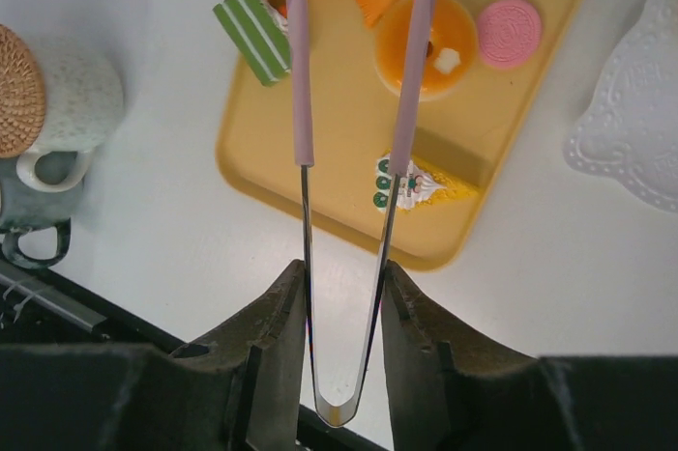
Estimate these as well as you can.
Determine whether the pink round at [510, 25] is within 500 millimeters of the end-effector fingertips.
yes

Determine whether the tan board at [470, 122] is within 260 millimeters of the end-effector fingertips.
yes

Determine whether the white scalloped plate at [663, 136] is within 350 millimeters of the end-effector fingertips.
yes

